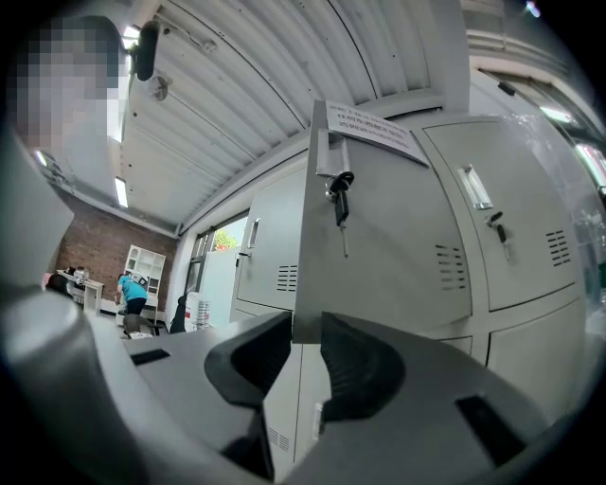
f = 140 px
(1) What depth does the camera see the spot at x=239, y=207 at? Give it in centimeters. Digits only.
Solution: 210
(2) What's the range from the camera to the spot at x=299, y=368? Give it in centimeters. Digits only.
Solution: 23
(3) Is the distance from the camera to the spot at x=223, y=124 greater than the distance to the spot at x=182, y=161?
Solution: no
(4) How far into the scene is the spot at x=274, y=225, counting from the camera? Give it in centimeters. Digits only.
Solution: 42
(5) camera to the spot at x=245, y=295 distance pls
Give it in centimeters. Digits only.
Solution: 39
